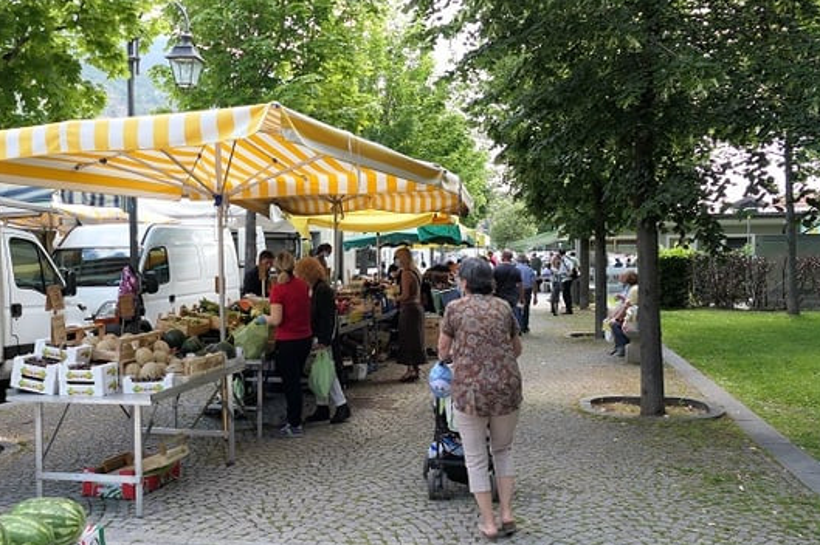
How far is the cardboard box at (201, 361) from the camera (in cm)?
595.7
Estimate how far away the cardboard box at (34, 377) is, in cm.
550.2
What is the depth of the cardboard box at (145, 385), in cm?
537.1
